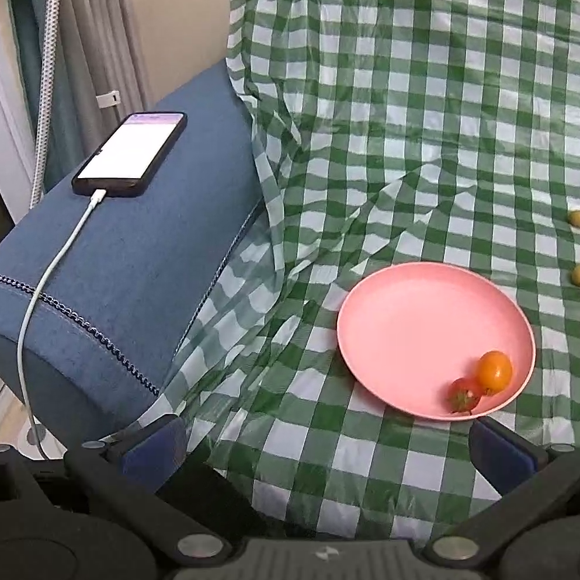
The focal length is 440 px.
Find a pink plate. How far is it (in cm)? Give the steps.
Position in the image: (417, 326)
Edges: (344, 301), (528, 380)
Size in the image = sqrt((528 - 344)^2 + (380 - 301)^2) = 200 px
True size: about 19.8 cm
Depth = focal length * true size / size in the image = 440 * 19.8 / 200 = 43.6 cm
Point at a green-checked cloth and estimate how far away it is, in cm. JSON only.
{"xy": [444, 89], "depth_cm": 62.6}
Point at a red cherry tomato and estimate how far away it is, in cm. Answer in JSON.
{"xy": [463, 397], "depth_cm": 35.6}
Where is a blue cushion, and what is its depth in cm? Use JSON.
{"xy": [129, 289], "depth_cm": 31.4}
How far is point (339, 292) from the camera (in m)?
0.48
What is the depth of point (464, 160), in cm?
65.2
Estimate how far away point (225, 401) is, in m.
0.37
